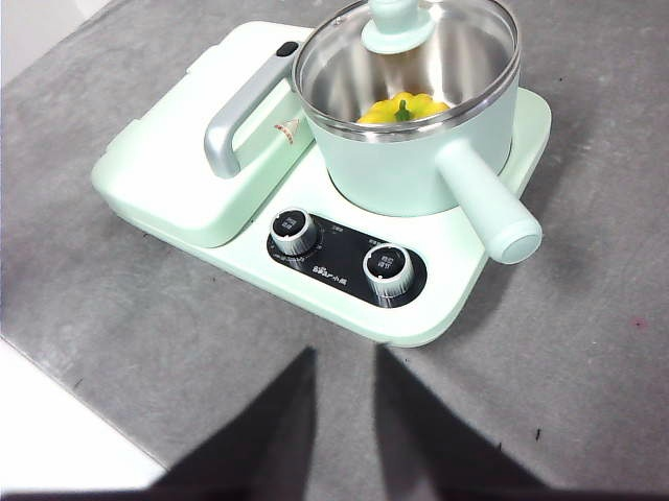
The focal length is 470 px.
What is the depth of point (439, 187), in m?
0.327
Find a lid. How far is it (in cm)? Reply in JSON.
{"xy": [467, 62], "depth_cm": 33.9}
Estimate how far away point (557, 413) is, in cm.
31.0
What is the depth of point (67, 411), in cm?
39.7
